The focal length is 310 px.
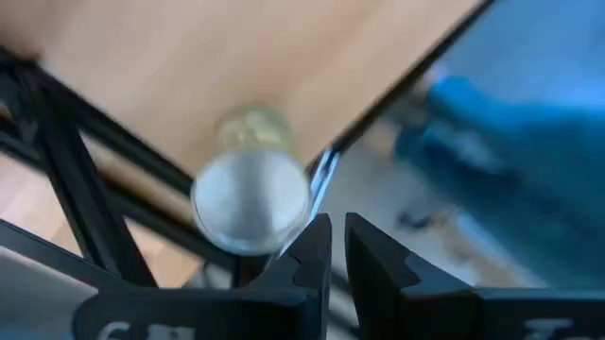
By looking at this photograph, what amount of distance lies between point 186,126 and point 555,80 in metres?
1.36

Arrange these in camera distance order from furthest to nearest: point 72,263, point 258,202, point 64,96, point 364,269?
point 64,96 > point 258,202 > point 72,263 > point 364,269

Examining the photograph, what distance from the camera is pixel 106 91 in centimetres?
22.7

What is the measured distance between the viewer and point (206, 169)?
167mm

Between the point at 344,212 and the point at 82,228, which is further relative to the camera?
the point at 344,212

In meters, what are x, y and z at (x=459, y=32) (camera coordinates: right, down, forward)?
(0.130, -0.118, 0.255)

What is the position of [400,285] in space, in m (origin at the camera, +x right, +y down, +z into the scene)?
(0.018, 0.022, 0.059)

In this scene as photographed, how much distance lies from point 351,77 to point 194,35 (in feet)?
0.41

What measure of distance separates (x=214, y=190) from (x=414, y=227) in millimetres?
1287

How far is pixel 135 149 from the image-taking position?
256 millimetres

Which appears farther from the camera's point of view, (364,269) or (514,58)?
(514,58)

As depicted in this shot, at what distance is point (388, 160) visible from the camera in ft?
3.92

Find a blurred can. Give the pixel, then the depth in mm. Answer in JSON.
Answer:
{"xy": [251, 192], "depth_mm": 173}

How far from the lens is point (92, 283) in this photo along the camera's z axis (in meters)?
0.14

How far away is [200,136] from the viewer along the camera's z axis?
0.25m

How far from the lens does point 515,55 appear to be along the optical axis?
41.31 inches

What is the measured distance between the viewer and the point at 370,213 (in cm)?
129.1

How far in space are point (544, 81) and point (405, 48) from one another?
1197 mm
